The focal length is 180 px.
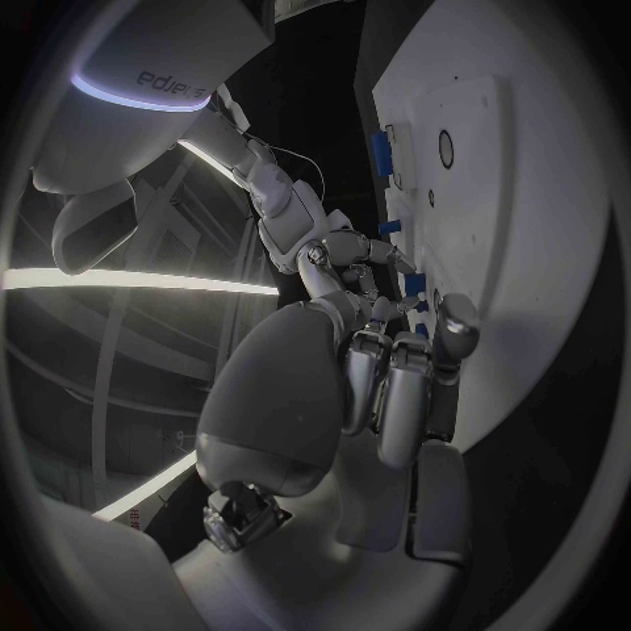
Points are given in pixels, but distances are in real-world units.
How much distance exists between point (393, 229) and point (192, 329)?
2.800m

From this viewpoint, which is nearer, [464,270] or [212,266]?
[464,270]

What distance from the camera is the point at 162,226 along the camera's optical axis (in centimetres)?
181.8

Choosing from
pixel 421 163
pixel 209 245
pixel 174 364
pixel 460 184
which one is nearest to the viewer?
pixel 460 184

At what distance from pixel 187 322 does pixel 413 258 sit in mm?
2808

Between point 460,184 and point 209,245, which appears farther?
point 209,245

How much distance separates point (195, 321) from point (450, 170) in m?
2.929

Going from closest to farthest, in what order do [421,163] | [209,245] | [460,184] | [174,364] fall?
[460,184]
[421,163]
[174,364]
[209,245]

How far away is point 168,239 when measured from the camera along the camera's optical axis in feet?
6.349

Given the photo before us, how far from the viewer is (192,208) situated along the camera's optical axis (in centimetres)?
233.9

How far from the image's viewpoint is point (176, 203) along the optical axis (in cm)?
200.6

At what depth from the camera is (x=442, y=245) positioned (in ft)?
0.410

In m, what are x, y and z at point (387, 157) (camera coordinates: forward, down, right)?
(0.206, -0.181, 0.098)

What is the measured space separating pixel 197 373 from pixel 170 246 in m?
1.518

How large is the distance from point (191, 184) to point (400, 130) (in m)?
3.343

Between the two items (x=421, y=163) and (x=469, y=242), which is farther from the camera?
(x=421, y=163)

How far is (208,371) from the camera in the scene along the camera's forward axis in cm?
234.4

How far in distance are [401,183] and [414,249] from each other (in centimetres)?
8.2

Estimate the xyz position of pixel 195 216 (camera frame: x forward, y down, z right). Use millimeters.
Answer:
(2368, -1308, -2017)

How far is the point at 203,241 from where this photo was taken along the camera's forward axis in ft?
8.467

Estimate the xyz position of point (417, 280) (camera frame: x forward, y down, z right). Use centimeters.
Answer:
(18.2, -3.2, 11.2)

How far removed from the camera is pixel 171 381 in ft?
5.910

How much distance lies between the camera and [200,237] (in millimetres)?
2521
